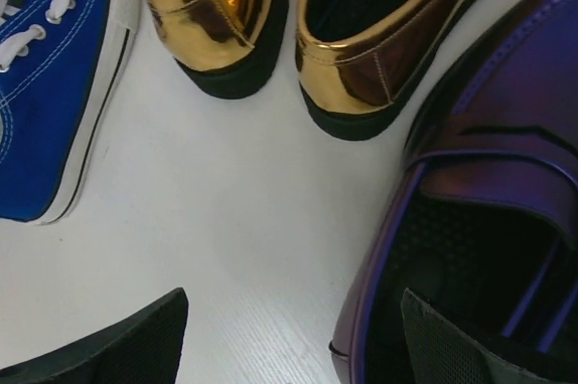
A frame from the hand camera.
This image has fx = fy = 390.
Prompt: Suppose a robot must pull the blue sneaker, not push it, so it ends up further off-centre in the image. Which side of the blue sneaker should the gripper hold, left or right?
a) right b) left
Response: b

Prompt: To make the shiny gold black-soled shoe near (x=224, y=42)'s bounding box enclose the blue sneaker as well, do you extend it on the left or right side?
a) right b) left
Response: b

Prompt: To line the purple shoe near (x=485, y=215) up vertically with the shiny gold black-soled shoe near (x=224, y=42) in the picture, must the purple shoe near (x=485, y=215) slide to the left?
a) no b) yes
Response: b

